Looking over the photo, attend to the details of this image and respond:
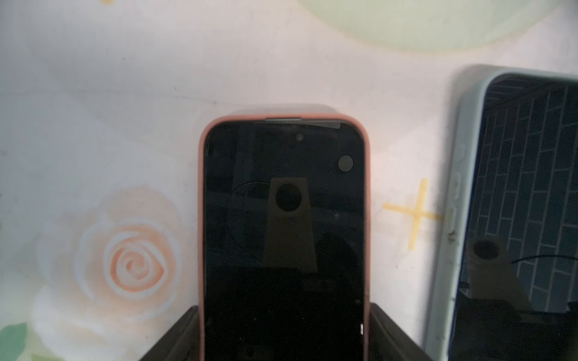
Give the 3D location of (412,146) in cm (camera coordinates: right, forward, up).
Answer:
(6.0, 9.3, 2.0)

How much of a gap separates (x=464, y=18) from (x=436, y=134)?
2.02 inches

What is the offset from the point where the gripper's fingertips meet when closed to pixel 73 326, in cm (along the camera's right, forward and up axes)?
(-9.9, 0.0, -0.8)

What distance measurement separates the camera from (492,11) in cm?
9.3

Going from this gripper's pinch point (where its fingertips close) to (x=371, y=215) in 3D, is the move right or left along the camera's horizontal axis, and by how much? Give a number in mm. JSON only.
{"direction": "right", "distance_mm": 41}

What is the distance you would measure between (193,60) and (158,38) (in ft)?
0.061

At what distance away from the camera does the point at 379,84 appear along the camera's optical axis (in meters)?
0.093

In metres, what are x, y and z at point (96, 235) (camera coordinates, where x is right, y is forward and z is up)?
(-0.087, 0.095, -0.018)

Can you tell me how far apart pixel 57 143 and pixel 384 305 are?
0.551 ft

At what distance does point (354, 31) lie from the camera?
9.3 cm

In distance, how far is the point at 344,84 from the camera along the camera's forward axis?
94 millimetres

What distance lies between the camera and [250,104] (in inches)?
3.71

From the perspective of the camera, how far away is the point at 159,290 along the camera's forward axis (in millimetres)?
95

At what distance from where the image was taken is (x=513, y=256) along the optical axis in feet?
0.277

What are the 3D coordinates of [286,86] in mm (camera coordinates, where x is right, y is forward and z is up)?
(2, 94, 46)

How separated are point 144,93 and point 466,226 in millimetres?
155

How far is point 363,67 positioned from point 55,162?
0.492 feet

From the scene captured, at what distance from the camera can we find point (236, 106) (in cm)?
9.4

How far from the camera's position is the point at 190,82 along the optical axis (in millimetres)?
95

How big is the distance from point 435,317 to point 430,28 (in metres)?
0.123

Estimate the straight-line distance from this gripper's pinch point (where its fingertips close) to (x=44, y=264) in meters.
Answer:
0.115
